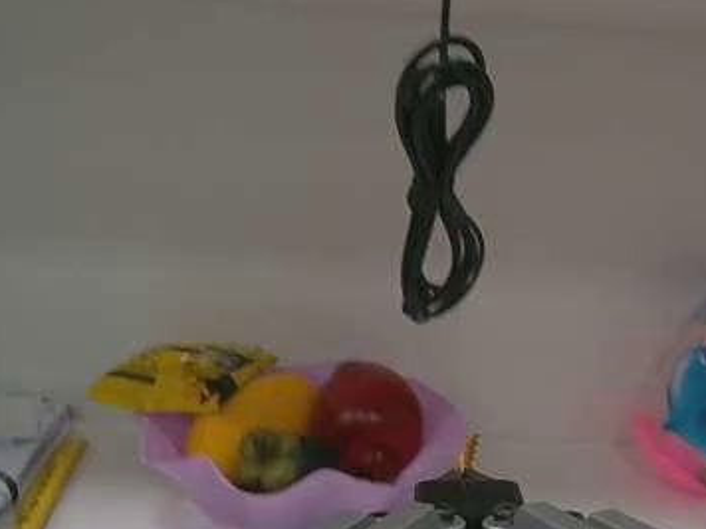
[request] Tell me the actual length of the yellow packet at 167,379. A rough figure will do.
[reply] 10 cm.
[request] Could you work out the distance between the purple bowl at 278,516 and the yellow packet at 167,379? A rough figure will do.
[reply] 15 cm.
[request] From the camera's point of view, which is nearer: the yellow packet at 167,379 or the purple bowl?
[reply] The purple bowl.
